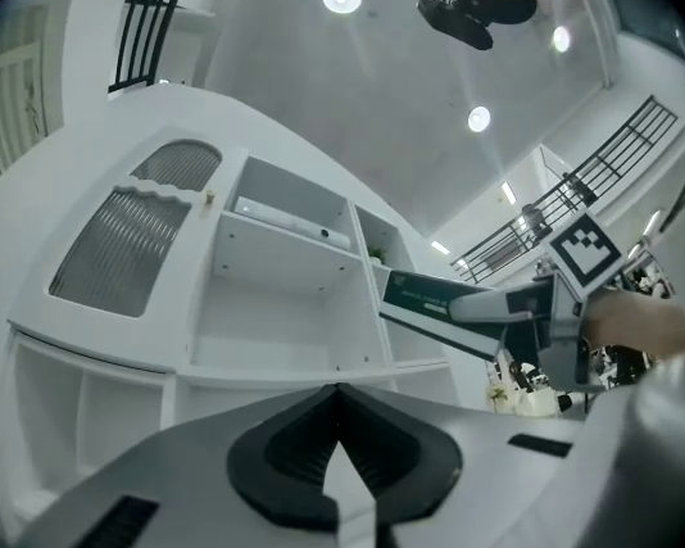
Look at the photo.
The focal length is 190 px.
**Question:** What's the depth of the pack at column 423, row 297 in this frame, in centimetres?
**Answer:** 23.8 cm

**Question:** Along the optical axis, what's the offset from point column 175, row 213 to point column 330, row 202, in centimetres?
**Answer:** 44.5 cm

**Question:** Please tell me the depth of point column 459, row 205 as seen from the camera. Report lengths in centimetres.
**Answer:** 430.0 cm

**Question:** If you measured from the camera, would point column 345, row 114 or point column 299, row 286 be closer?
**Answer:** point column 299, row 286

**Question:** So is point column 254, row 222 further from the camera than 17 cm, would you say? (Y/N)
**Answer:** Y

**Question:** Using depth, how far is point column 345, row 114 from the pack at column 423, row 297, in centimetres?
**Answer:** 400.8 cm

